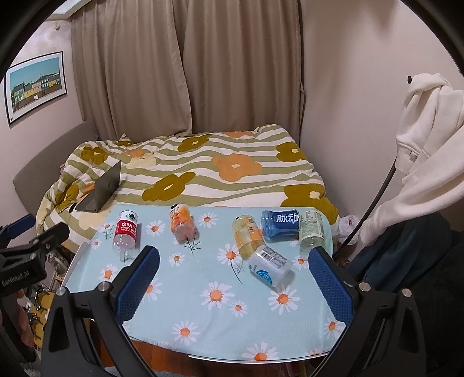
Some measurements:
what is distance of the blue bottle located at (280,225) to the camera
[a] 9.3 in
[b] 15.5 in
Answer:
[b]
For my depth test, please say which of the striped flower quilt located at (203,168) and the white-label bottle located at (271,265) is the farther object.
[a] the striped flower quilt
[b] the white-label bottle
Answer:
[a]
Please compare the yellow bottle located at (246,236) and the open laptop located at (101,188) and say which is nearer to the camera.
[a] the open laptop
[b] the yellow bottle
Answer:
[b]
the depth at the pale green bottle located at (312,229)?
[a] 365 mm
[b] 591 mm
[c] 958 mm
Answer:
[a]
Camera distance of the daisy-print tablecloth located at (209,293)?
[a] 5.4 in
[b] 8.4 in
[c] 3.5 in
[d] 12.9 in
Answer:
[d]
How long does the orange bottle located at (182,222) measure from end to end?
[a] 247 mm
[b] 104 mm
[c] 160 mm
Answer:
[b]
